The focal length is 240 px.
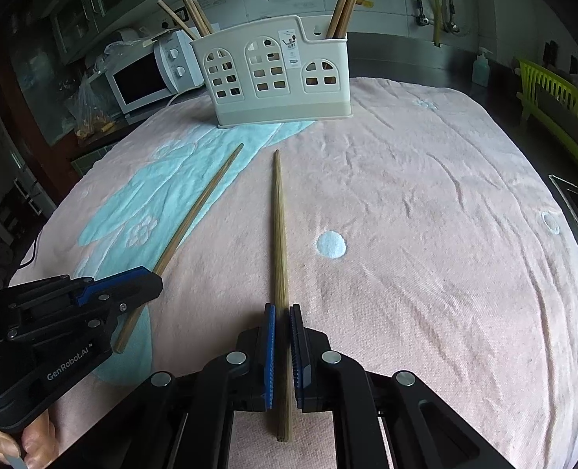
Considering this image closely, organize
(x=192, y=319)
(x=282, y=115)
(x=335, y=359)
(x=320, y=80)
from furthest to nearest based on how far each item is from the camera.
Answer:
(x=282, y=115), (x=320, y=80), (x=192, y=319), (x=335, y=359)

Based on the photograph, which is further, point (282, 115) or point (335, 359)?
point (282, 115)

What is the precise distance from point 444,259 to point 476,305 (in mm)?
37

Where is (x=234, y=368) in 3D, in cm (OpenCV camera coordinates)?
(-1.7, 4.2, 6.7)

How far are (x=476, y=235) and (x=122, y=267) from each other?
28.6 cm

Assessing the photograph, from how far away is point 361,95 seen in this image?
1.136ft

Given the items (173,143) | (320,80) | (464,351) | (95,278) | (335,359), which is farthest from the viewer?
(173,143)

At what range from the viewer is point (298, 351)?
0.079 metres

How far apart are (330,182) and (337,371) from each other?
0.520 ft

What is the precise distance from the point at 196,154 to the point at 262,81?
126mm

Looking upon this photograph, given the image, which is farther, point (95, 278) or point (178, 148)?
point (178, 148)

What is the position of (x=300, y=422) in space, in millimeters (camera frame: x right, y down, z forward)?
(7, 88, 89)

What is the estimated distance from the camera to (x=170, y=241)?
18.3 centimetres

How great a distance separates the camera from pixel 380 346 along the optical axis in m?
0.108

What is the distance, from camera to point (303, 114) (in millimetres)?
289

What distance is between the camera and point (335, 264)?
0.476ft

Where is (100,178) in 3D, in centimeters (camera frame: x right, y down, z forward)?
(-32.4, -10.4, 32.0)

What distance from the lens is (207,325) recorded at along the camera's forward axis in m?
0.130

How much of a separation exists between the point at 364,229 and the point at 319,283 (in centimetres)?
5.1

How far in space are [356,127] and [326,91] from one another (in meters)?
0.060

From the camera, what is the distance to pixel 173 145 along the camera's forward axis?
32.3cm

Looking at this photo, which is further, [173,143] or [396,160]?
[173,143]

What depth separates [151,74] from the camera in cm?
65.6
